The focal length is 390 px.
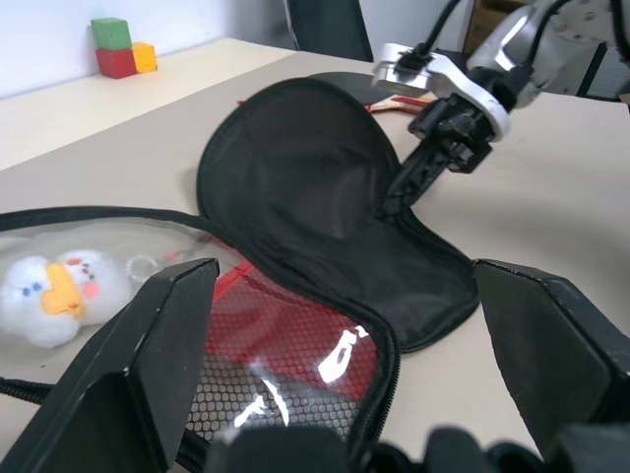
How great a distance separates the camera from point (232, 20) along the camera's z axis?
0.81 metres

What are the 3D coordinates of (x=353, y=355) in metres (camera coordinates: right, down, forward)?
(0.021, 0.065, 0.214)

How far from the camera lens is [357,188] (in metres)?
0.34

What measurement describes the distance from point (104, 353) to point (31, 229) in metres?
0.29

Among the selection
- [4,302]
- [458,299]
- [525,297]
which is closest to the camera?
[525,297]

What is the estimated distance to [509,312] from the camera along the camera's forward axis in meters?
0.09

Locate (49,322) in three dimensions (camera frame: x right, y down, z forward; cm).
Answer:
(-13.8, 4.4, 19.7)

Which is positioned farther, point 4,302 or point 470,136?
point 470,136

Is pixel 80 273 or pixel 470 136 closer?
pixel 80 273

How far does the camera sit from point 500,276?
9.0 cm

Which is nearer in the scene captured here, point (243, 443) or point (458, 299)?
point (243, 443)

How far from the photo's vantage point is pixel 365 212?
0.32m

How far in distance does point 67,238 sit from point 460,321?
0.28 metres

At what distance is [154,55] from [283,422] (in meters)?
0.63

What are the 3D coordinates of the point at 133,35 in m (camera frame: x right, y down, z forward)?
(-0.307, -0.340, 0.640)

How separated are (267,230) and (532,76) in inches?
9.12

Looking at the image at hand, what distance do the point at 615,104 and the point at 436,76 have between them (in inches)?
19.17

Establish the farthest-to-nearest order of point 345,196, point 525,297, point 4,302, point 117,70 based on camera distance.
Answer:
point 117,70
point 345,196
point 4,302
point 525,297

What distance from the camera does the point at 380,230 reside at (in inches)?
12.20

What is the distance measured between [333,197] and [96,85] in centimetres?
45.8

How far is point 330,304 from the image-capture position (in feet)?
0.79

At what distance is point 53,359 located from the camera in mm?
209

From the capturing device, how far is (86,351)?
0.204ft
